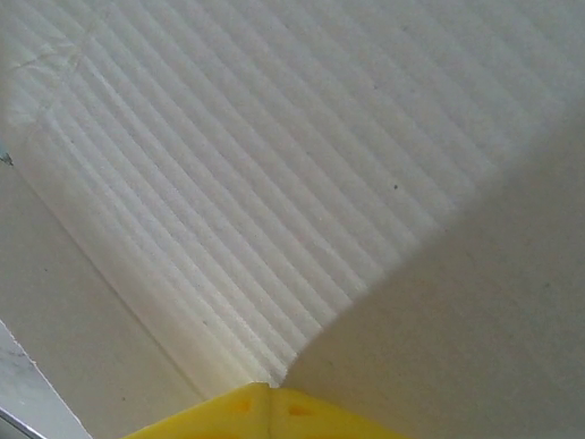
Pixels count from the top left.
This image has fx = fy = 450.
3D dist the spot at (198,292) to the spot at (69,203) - 39 mm.
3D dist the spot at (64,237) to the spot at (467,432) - 97 mm.
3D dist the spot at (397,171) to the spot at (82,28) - 72 mm.
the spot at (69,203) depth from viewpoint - 103 mm.
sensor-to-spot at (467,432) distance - 82 mm.
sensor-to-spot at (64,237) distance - 105 mm.
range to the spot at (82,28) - 93 mm.
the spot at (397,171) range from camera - 78 mm.
